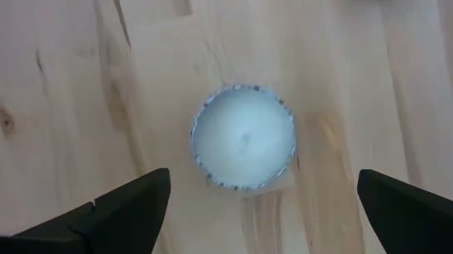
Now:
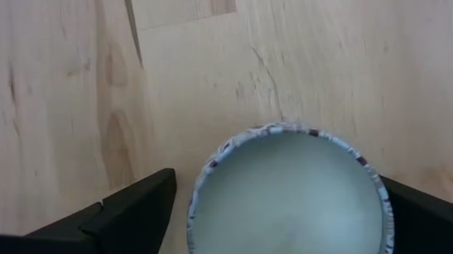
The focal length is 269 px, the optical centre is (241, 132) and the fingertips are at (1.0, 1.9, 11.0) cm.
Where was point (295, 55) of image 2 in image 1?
[230, 43]
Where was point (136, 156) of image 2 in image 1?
[130, 110]
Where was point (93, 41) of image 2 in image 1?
[95, 34]
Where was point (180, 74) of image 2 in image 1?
[157, 56]
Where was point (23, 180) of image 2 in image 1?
[54, 126]
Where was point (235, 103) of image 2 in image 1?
[195, 75]
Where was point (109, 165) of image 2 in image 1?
[113, 115]
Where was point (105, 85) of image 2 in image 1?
[106, 64]
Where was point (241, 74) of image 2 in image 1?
[198, 57]
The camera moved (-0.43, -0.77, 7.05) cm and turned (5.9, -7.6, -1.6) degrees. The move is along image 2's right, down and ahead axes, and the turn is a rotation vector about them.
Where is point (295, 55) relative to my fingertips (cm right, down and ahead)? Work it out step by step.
In image 1: (230, 43)
Lens distortion: small
With the camera's turn undone = (230, 43) rotated by (-5.9, 7.6, 1.6) degrees = (268, 73)
Parallax in x = 268 − 295 = -27 px
Pixels from centre = 268 − 241 = 27 px
Depth = (focal length × move right − pixels from centre × move ahead) ÷ parallax = (269 × (-0.43) − 27 × 7.05) ÷ (-27) = (-115.67 − 190.35) ÷ (-27) = -306.02 ÷ (-27) = 11.3 cm
Right of the camera = (x − centre x) × depth ÷ focal length = (295 − 241) × 11.3 ÷ 269 = 2.3 cm
Down from the camera = (y − centre y) × depth ÷ focal length = (55 − 132) × 11.3 ÷ 269 = -3.2 cm
Offset = (right, down, depth) − fingertips = (2.3, -3.2, 11.3) − (1.0, 1.9, 11.0) = (1.3, -5.1, 0.3) cm
If I closed now, would that point be between the fingertips? no
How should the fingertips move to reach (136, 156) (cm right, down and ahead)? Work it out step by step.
In image 1: (130, 110)
Lens distortion: small
With the camera's turn undone = (130, 110) rotated by (-5.9, 7.6, 1.6) degrees = (170, 136)
Parallax in x = 170 − 136 = 34 px
Pixels from centre = 170 − 241 = -71 px
Depth = (focal length × move right − pixels from centre × move ahead) ÷ parallax = (269 × (-0.43) − (-71) × 7.05) ÷ 34 = (-115.67 − (-500.55)) ÷ 34 = 384.88 ÷ 34 = 11.3 cm
Right of the camera = (x − centre x) × depth ÷ focal length = (136 − 241) × 11.3 ÷ 269 = -4.4 cm
Down from the camera = (y − centre y) × depth ÷ focal length = (156 − 132) × 11.3 ÷ 269 = 1.0 cm
Offset = (right, down, depth) − fingertips = (-4.4, 1.0, 11.3) − (1.0, 1.9, 11.0) = (-5.4, -0.9, 0.3) cm
If I closed now, would that point be between the fingertips? no
